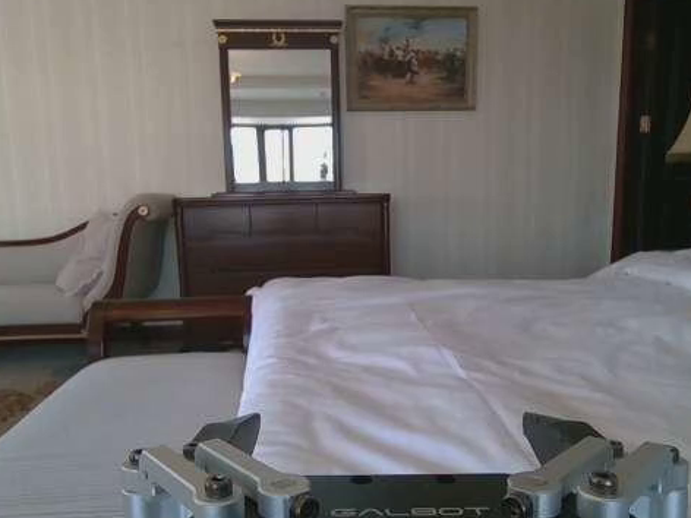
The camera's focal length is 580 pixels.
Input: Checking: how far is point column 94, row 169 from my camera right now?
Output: ~11.6 ft
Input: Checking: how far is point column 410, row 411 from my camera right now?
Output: ~2.2 ft
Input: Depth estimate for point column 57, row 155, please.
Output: ~11.6 ft
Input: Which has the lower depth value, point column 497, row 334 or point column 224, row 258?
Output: point column 497, row 334
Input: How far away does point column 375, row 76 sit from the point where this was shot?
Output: ~11.8 ft
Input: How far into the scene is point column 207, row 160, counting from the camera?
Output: ~11.8 ft
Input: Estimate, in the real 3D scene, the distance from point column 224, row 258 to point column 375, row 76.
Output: ~4.8 ft
